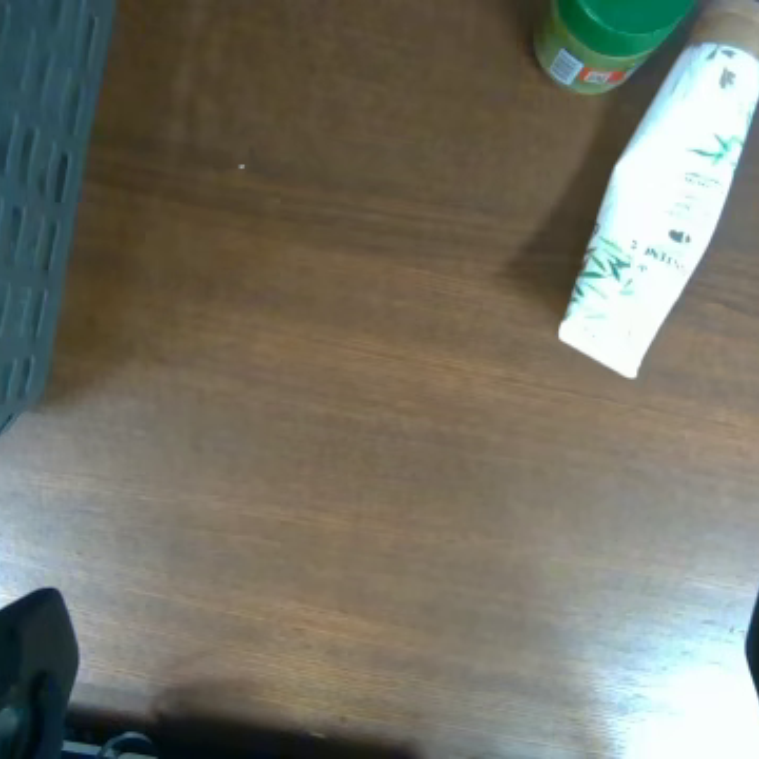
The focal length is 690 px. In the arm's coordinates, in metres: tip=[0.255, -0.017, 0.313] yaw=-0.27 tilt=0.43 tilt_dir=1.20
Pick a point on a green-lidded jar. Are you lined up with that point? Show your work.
Green-lidded jar: at (599, 34)
Where the gripper would land: (393, 422)
Offset right in the image ≈ 0.103 m
Offset up in the image ≈ 0.203 m
Image right, in the arm's axes = (cos(yaw), sin(yaw)) = (cos(-0.27), sin(-0.27)) = (0.964, -0.267)
Image up, in the arm's axes = (-sin(yaw), cos(yaw)) = (0.267, 0.964)
Move = offset right × image right + offset up × image up = 0.103 × (0.964, -0.267) + 0.203 × (0.267, 0.964) = (0.153, 0.168) m
Goal = tip + move = (0.255, -0.017) + (0.153, 0.168) = (0.408, 0.151) m
Length of the move = √(0.153² + 0.168²) = 0.227 m
Lined up (within 0.02 m)? 0.227 ≥ 0.02, so no
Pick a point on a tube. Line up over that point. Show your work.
Tube: at (665, 197)
Where the gripper would land: (393, 422)
Offset right in the image ≈ 0.154 m
Offset up in the image ≈ 0.132 m
Image right, in the arm's axes = (cos(yaw), sin(yaw)) = (cos(-0.27), sin(-0.27)) = (0.964, -0.267)
Image up, in the arm's axes = (-sin(yaw), cos(yaw)) = (0.267, 0.964)
Move = offset right × image right + offset up × image up = 0.154 × (0.964, -0.267) + 0.132 × (0.267, 0.964) = (0.184, 0.086) m
Goal = tip + move = (0.255, -0.017) + (0.184, 0.086) = (0.439, 0.069) m
Length of the move = √(0.184² + 0.086²) = 0.203 m
Lined up before moving (within 0.02 m)? 0.203 ≥ 0.02, so no
